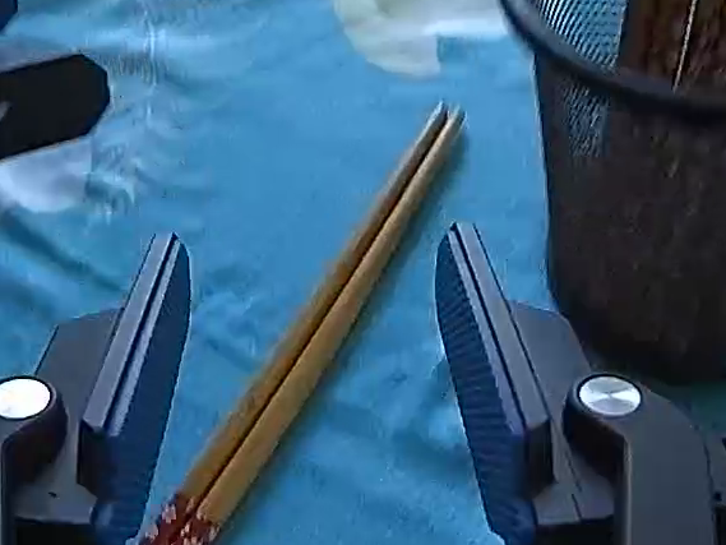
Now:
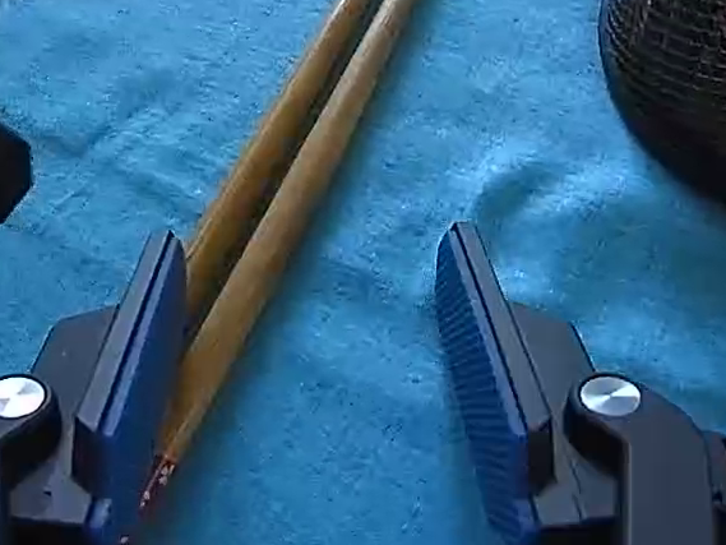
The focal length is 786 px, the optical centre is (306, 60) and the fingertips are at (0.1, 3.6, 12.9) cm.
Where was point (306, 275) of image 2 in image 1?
[322, 411]
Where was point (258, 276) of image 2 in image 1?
[284, 408]
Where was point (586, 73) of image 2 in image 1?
[533, 271]
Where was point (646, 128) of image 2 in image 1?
[569, 312]
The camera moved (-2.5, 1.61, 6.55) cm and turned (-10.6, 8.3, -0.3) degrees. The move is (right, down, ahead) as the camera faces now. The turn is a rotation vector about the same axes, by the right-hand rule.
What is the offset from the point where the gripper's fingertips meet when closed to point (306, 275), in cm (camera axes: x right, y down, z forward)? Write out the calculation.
Match in image 1: (322, 411)
Lens distortion: significant, but it mostly cancels in the depth
With the camera's turn undone = (322, 411) rotated by (10.6, -8.3, 0.3) degrees = (208, 250)
Parallax in x = 208 - 306 = -98 px
Pixels from centre = 208 - 306 = -98 px
Depth = (focal length · move right - pixels from centre · move ahead) / parallax = (786 · (-2.5) - (-98) · 6.55) / (-98) = (-1965 - (-641.9)) / (-98) = -1323.1 / (-98) = 13.5 cm
Right of the camera = (x - centre x) · depth / focal length = (306 - 306) · 13.5 / 786 = 0.0 cm
Down from the camera = (y - centre y) · depth / focal length = (275 - 60) · 13.5 / 786 = 3.7 cm
Offset = (right, down, depth) - fingertips = (0.0, 3.7, 13.5) - (0.1, 3.6, 12.9) = (-0.1, 0.1, 0.6) cm
Would the fingertips close on that exact spot? maybe
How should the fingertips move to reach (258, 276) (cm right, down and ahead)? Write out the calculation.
Match in image 1: (284, 408)
Lens distortion: significant, but it mostly cancels in the depth
With the camera's turn undone = (284, 408) rotated by (10.6, -8.3, 0.3) degrees = (172, 249)
Parallax in x = 172 - 258 = -86 px
Pixels from centre = 172 - 306 = -134 px
Depth = (focal length · move right - pixels from centre · move ahead) / parallax = (786 · (-2.5) - (-134) · 6.55) / (-86) = (-1965 - (-877.7)) / (-86) = -1087.3 / (-86) = 12.6 cm
Right of the camera = (x - centre x) · depth / focal length = (258 - 306) · 12.6 / 786 = -0.8 cm
Down from the camera = (y - centre y) · depth / focal length = (276 - 60) · 12.6 / 786 = 3.5 cm
Offset = (right, down, depth) - fingertips = (-0.8, 3.5, 12.6) - (0.1, 3.6, 12.9) = (-0.9, -0.1, -0.3) cm
Would the fingertips close on that exact spot? yes
